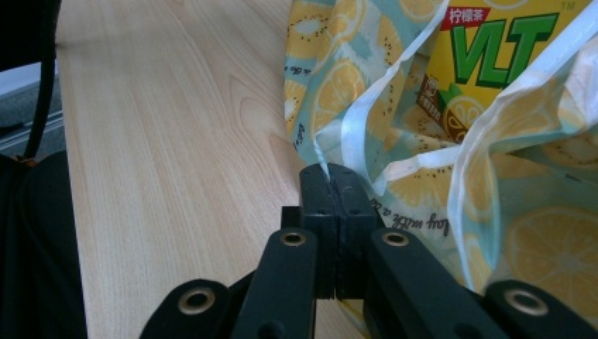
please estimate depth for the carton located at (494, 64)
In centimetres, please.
~15.0 centimetres
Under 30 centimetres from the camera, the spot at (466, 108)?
yes
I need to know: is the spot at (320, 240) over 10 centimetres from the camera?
no
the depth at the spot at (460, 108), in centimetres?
~17.6 centimetres
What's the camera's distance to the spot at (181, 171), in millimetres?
~196 millimetres
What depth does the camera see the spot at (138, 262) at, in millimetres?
~164 millimetres
